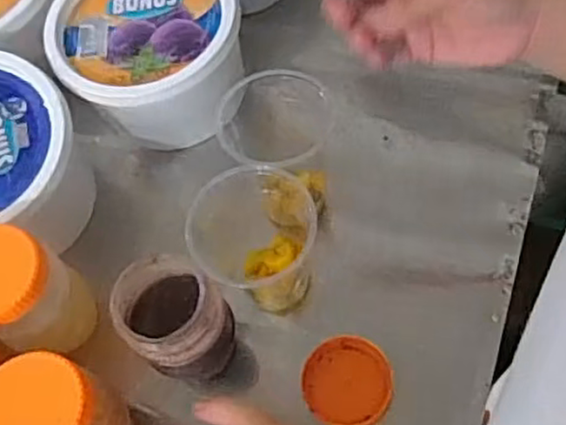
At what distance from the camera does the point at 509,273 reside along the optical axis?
587 millimetres

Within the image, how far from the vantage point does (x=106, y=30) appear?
624mm

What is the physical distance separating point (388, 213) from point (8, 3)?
0.42m

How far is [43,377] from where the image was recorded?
451 mm

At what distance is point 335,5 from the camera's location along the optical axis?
375mm

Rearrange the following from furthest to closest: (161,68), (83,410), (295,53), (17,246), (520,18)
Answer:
(295,53)
(161,68)
(17,246)
(83,410)
(520,18)

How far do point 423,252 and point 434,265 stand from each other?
1.5 centimetres

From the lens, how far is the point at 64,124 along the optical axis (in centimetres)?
56.9

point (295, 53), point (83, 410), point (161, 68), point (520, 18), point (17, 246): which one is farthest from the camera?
point (295, 53)

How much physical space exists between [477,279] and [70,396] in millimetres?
353

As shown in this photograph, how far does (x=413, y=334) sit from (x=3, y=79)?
427mm

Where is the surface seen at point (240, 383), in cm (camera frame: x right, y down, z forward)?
(-3.6, 14.5, 57.4)

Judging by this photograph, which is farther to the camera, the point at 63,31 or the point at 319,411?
the point at 63,31

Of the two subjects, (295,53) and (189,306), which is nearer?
(189,306)

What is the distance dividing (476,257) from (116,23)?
39.5 cm

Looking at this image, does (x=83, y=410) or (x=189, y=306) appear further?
(x=189, y=306)

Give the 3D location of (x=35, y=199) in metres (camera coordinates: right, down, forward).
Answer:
(-0.198, -0.011, 0.551)

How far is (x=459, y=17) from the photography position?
37.4 cm

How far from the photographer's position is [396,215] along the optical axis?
24.84 inches

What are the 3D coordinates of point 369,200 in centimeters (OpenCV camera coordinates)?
(8.3, -1.1, 63.3)

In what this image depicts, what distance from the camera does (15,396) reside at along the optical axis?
0.44 m

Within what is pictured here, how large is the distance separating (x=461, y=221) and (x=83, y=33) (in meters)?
0.39

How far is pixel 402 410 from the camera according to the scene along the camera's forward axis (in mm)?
596
